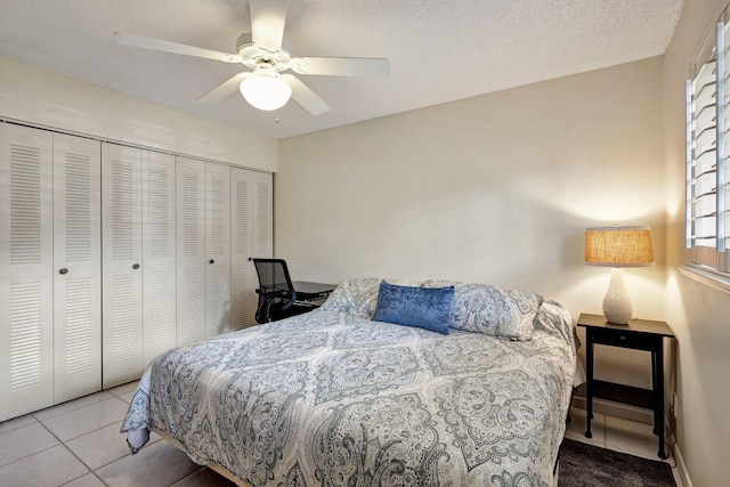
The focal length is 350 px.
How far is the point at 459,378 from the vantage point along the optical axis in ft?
5.03

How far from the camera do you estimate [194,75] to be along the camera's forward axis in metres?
2.60

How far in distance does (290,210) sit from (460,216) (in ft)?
6.80

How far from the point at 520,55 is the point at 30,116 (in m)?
3.38

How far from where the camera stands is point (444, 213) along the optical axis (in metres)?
3.10

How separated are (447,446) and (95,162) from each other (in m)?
3.25

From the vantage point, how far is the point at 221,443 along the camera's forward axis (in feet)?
5.00

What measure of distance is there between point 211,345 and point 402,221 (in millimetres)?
1981

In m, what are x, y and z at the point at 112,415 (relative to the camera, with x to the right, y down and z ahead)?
(-1.80, 1.23, 2.52)

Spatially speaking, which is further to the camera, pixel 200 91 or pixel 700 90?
pixel 200 91

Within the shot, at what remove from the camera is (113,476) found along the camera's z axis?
1874 millimetres

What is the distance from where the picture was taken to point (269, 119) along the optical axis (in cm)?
360

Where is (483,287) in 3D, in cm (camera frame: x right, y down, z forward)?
(84, 32, 250)

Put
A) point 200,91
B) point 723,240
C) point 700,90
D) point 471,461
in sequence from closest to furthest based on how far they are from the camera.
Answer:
point 471,461 → point 723,240 → point 700,90 → point 200,91

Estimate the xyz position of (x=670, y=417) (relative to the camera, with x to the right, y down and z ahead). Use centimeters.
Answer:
(185, 106, 215)

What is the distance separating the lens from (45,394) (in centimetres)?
261

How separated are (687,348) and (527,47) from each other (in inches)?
75.1

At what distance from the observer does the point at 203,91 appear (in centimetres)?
290

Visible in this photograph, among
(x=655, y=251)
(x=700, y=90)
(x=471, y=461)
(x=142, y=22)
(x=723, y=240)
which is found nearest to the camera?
(x=471, y=461)

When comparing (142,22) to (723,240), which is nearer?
(723,240)

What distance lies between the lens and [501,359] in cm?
178

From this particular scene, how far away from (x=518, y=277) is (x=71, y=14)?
3.29 m

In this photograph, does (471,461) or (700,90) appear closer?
(471,461)
